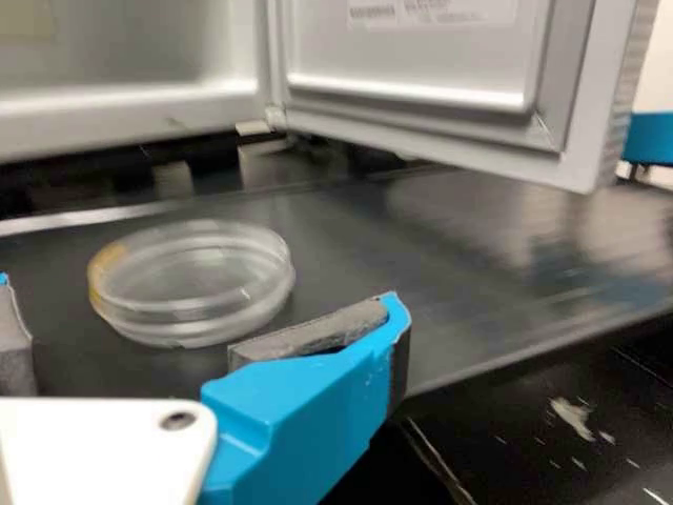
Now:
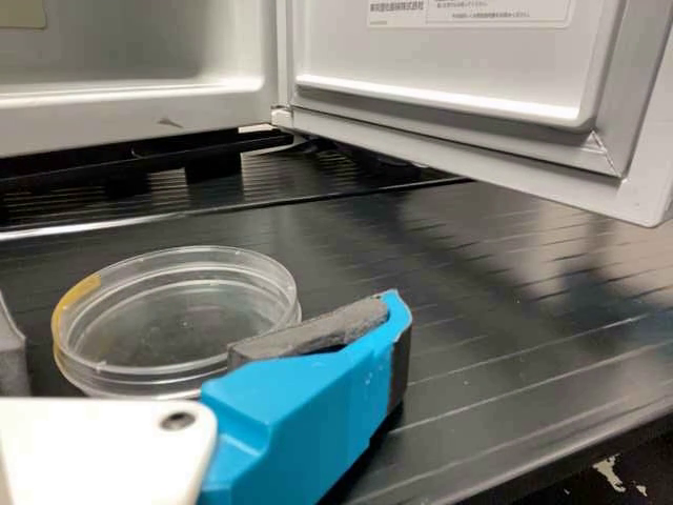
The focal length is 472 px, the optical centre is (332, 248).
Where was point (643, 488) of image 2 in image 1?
[607, 435]
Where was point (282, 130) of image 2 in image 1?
[277, 128]
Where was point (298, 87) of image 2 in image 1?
[289, 89]
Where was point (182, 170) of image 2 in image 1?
[186, 165]
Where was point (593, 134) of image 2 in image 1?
[536, 116]
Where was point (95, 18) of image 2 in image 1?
[100, 29]
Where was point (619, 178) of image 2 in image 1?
[559, 153]
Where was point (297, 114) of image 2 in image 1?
[289, 112]
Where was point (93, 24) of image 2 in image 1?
[98, 34]
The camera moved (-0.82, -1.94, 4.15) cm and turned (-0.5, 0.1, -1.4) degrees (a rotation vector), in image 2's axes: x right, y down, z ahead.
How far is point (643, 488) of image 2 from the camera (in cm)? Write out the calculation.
Same point in image 1: (607, 435)
Lens distortion: small
Without the rotation = (607, 435) rotated by (0.5, -0.1, 1.4) degrees = (600, 437)
Disparity in y = 437 - 488 = -51 px
Pixels from centre = 437 - 248 = 189 px
Depth = (focal length * move down - pixels from centre * move ahead) / disparity = (472 * (-1.94) - 189 * 4.15) / (-51) = (-915.68 - 784.35) / (-51) = -1700.03 / (-51) = 33.3 cm
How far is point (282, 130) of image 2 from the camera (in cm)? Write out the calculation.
Same point in image 1: (277, 128)
Lens distortion: small
Without the rotation = (277, 128) rotated by (0.5, -0.1, 1.4) degrees = (279, 122)
Disparity in y = 122 - 130 = -8 px, too small to triangulate
Depth by eye ≈ 48.6 cm
